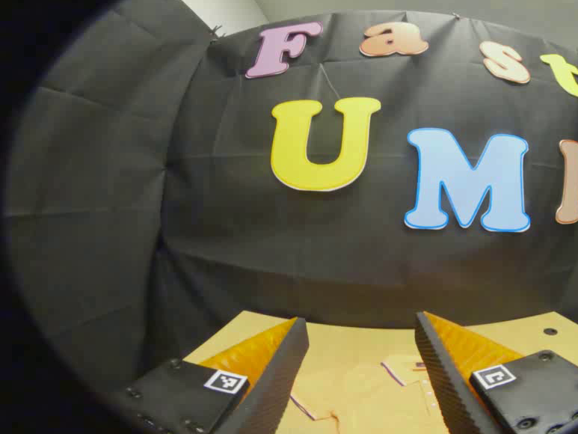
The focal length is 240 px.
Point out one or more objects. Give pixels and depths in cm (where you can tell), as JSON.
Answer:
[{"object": "black cloth wall", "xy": [359, 259], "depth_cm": 65.8}, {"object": "pale orange shirt", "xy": [373, 415]}, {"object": "wooden table", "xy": [554, 340]}]

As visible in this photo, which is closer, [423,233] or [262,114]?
[423,233]

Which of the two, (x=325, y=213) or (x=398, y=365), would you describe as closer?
(x=398, y=365)

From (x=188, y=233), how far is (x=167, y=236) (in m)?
0.128

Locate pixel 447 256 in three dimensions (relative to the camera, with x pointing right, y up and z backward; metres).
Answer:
(0.445, -0.135, -0.566)

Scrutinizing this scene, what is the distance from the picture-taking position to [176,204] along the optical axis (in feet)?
2.995

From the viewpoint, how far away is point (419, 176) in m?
0.595

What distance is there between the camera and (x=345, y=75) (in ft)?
2.322

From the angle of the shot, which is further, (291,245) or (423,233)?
(291,245)

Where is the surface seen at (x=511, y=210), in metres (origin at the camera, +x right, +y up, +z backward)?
(0.645, 0.019, -0.478)

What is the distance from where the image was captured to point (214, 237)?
2.742 ft

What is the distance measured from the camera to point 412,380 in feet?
1.206

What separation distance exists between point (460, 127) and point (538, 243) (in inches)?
20.34

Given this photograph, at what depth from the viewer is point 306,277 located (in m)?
0.710

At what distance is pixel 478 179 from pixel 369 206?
1.136 ft

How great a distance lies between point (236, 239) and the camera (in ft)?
2.634

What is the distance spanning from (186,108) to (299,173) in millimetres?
724

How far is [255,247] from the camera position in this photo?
775mm
